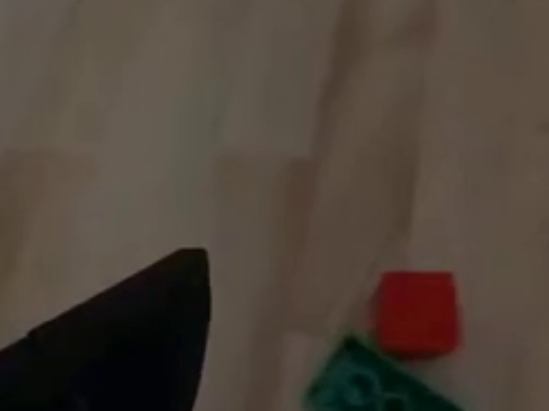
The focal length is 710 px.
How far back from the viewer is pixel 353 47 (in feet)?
1.153

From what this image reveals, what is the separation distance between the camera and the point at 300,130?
335 millimetres

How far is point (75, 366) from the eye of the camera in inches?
2.82

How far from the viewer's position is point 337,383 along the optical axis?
27.6 cm

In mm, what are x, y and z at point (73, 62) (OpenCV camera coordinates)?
(-95, -69, 348)

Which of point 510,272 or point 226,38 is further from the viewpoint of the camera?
point 226,38

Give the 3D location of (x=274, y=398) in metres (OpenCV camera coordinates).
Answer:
(0.001, 0.077, 0.291)

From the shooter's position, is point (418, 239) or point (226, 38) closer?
point (418, 239)

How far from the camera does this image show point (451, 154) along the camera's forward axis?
33.0 centimetres

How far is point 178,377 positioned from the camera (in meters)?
0.097

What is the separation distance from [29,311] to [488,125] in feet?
0.727

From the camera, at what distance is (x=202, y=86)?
1.126ft

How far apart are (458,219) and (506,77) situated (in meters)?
0.083

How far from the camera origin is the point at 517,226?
1.040ft

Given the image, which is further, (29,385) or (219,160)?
(219,160)

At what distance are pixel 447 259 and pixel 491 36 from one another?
125 millimetres

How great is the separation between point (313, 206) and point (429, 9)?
0.127m

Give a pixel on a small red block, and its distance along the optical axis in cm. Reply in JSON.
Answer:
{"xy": [416, 315], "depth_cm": 27.2}
